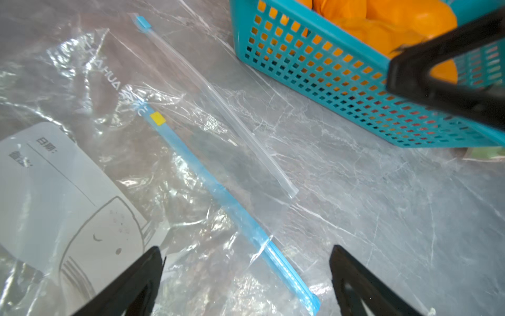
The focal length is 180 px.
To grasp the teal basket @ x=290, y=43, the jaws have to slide right.
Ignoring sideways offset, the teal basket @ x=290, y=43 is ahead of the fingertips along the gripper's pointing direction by 127 millimeters.
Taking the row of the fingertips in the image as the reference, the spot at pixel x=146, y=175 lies above it.
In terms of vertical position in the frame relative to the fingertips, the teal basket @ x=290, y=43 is further up.
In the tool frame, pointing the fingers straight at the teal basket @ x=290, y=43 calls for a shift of 40 millimeters to the right and 100 millimeters up.
